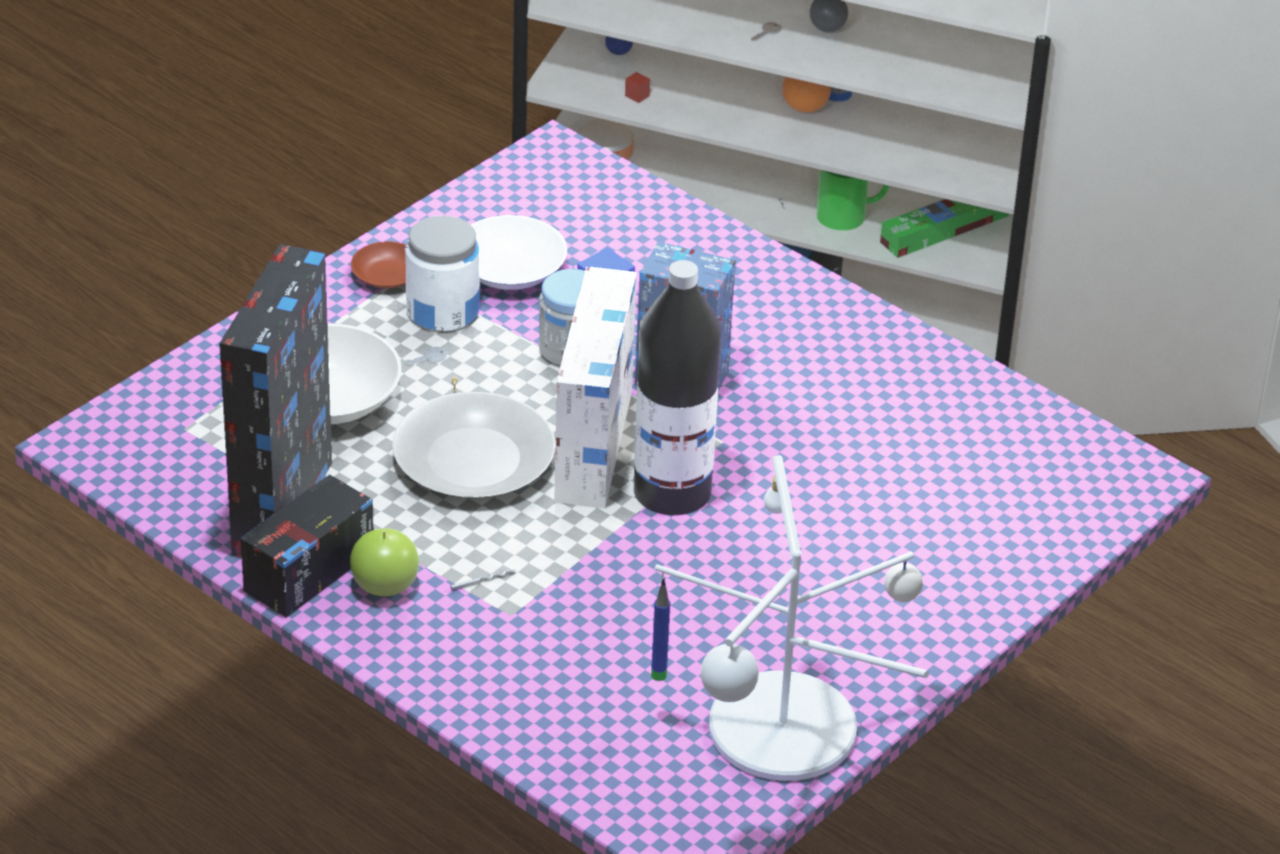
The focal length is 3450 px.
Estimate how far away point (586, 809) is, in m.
3.487
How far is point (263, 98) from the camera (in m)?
5.875
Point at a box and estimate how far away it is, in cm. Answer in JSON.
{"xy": [305, 545], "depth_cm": 366.1}
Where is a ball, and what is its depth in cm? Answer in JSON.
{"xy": [903, 583], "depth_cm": 351.3}
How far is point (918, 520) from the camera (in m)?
3.843
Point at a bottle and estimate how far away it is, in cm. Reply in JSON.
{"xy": [677, 397], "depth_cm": 372.6}
